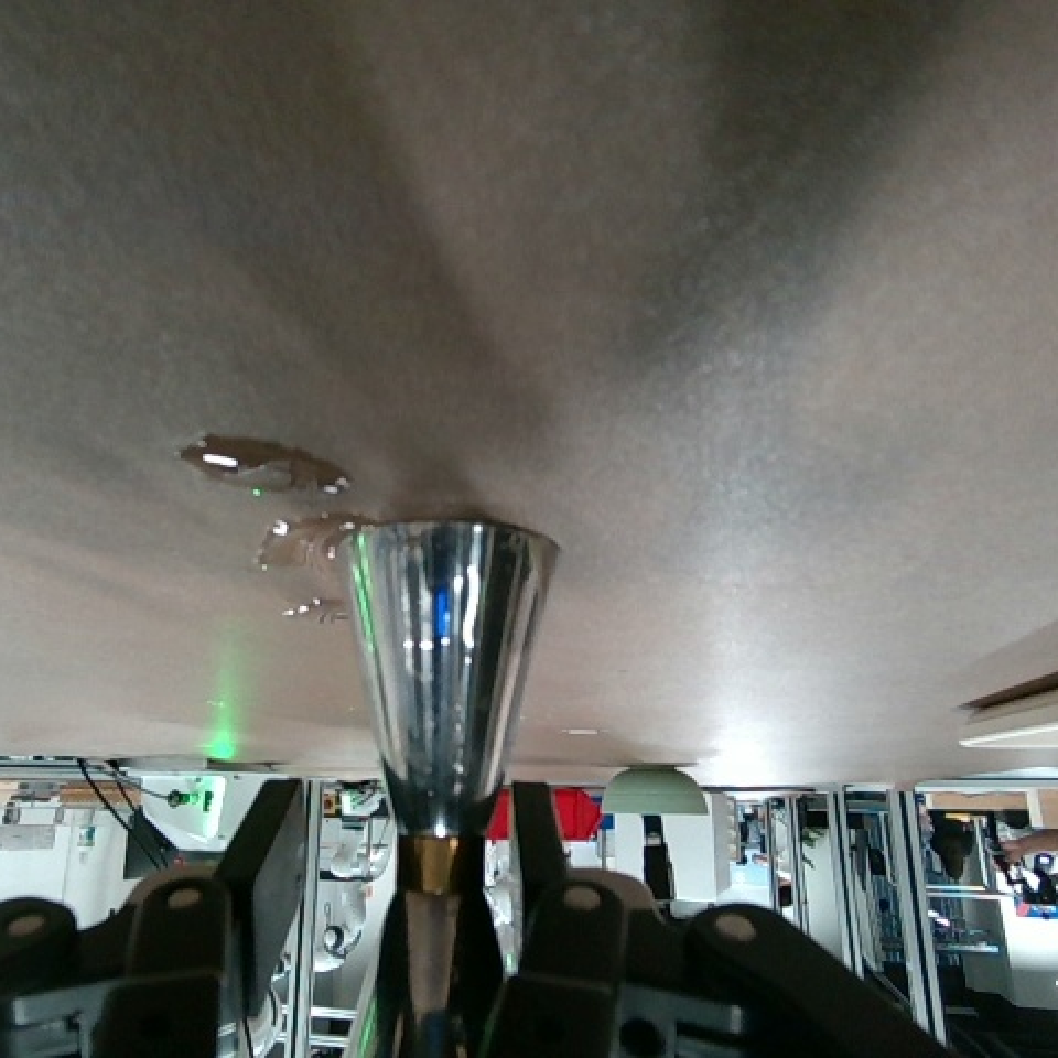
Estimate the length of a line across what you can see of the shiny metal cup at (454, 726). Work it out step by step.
Physical span ≈ 5.2 cm
Edge pixels: (454, 523), (454, 836)
Span in the image = 836 - 523 = 313 px
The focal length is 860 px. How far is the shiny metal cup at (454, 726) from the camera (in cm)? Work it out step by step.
Distance from the camera = focal length · physical span / span in the image = 860 · 5.2 / 313 = 14.3 cm
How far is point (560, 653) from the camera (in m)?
0.253
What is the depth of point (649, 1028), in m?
0.106
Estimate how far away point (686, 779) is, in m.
1.063
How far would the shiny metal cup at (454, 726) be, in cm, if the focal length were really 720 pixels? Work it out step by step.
Distance from the camera = focal length · physical span / span in the image = 720 · 5.2 / 313 = 12.0 cm
